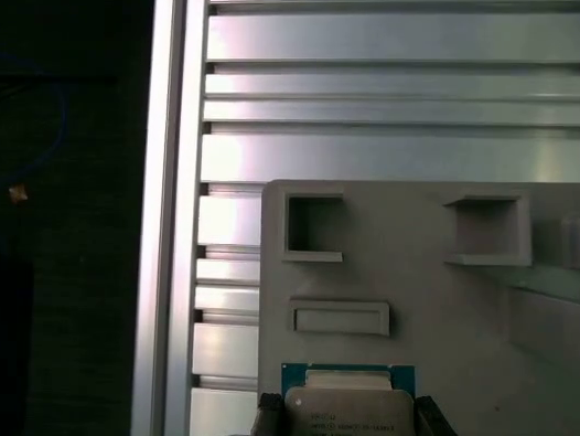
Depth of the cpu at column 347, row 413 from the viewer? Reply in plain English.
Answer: The distance from the camera to the cpu at column 347, row 413 is 5.0 inches.
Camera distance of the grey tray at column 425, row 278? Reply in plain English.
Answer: The grey tray at column 425, row 278 lies at roughly 10.1 inches from the camera.
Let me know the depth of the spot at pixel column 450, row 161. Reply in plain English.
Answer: Looking through the camera, the spot at pixel column 450, row 161 is about 10.5 inches away.
